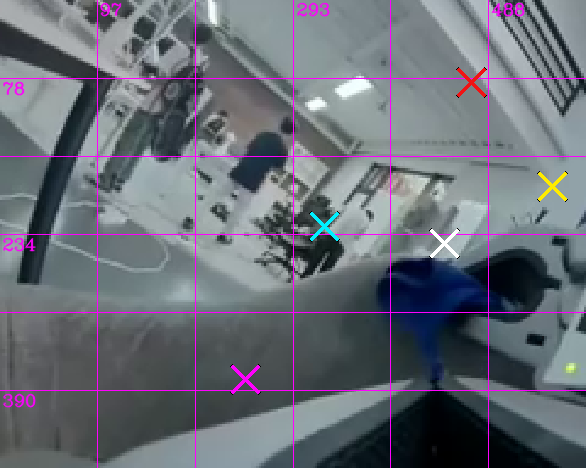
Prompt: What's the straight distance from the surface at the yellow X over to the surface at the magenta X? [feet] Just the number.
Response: 10.8

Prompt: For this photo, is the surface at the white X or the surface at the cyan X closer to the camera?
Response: surface at the white X

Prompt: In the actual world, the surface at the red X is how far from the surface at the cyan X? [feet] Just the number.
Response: 9.4

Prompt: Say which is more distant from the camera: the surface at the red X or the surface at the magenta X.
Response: surface at the red X

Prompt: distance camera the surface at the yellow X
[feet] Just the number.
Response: 7.9

